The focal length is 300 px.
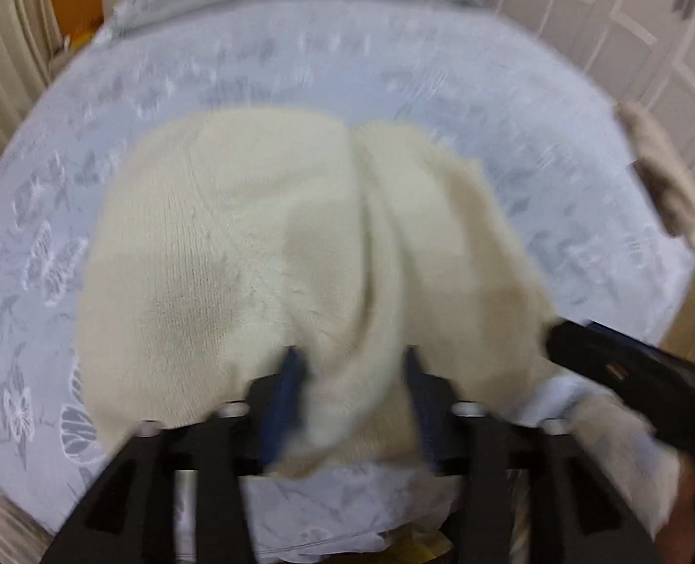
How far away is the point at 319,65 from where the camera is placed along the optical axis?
357mm

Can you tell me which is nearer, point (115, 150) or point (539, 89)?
point (115, 150)

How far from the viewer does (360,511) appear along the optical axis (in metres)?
0.15

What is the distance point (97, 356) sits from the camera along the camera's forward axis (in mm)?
150

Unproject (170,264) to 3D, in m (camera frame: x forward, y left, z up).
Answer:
(0.161, 0.108, 0.010)

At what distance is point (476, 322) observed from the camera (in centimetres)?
18.5

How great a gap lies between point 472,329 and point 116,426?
25.4 cm

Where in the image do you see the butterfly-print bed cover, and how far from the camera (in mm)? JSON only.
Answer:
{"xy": [302, 56], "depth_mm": 371}

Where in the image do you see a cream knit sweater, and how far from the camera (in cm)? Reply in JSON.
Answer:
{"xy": [234, 251], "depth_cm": 16.6}

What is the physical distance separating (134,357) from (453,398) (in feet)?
0.60

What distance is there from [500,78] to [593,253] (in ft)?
1.26

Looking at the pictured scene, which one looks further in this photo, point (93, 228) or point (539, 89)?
point (539, 89)

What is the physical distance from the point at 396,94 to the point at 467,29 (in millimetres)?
588

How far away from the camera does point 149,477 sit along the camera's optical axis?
49mm

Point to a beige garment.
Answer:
[664,178]

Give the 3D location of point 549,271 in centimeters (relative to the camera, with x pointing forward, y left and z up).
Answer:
(22.6, -18.0, 0.9)

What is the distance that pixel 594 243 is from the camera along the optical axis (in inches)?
9.79

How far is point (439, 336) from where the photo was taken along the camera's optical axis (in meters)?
0.18

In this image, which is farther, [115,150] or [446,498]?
[115,150]

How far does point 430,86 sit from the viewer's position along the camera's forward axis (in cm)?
34.7
